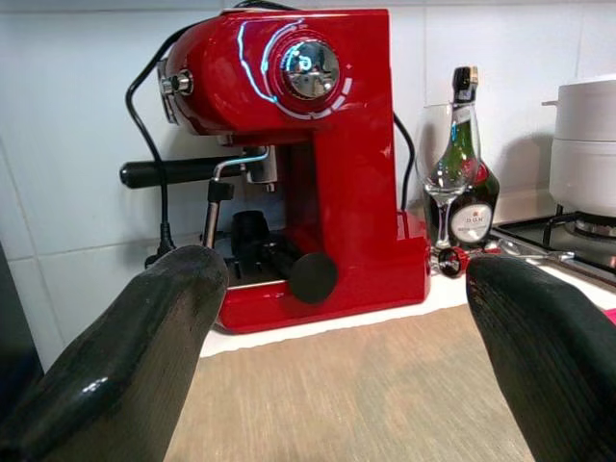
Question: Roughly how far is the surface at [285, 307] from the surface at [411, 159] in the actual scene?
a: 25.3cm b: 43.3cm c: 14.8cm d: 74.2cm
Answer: a

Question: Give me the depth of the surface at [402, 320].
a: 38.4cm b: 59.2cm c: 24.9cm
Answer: a

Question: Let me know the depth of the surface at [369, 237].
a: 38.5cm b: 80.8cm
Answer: a

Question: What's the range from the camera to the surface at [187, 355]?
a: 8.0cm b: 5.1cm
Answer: a

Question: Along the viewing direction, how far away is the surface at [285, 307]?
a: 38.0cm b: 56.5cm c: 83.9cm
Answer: a

